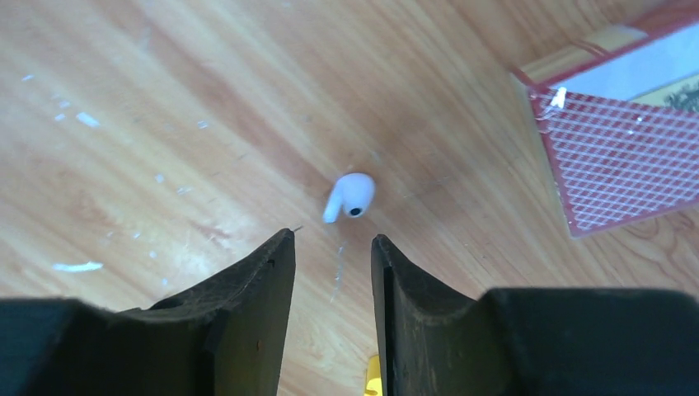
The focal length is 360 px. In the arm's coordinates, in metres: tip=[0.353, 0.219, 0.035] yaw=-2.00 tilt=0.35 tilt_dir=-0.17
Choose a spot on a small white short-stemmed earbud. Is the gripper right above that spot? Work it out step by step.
Small white short-stemmed earbud: pixel (350, 198)
Spot straight below the gripper: (337, 214)
Gap right in the picture ~ 0.007 m
Gap up in the picture ~ 0.013 m
Picture right, in the arm's axes = (cos(yaw), sin(yaw)) = (cos(-2.00), sin(-2.00)) = (-0.416, -0.909)
Picture up, in the arm's axes = (-sin(yaw), cos(yaw)) = (0.909, -0.416)
Move = gap right * picture right + gap up * picture up = 0.007 * (-0.416, -0.909) + 0.013 * (0.909, -0.416) = (0.009, -0.012) m
New position = tip + move = (0.353, 0.219) + (0.009, -0.012) = (0.362, 0.207) m
Length of the move = sqrt(0.009**2 + (-0.012)**2) = 0.015 m
Lined up (within 0.02 m)? 0.015 < 0.02, so yes
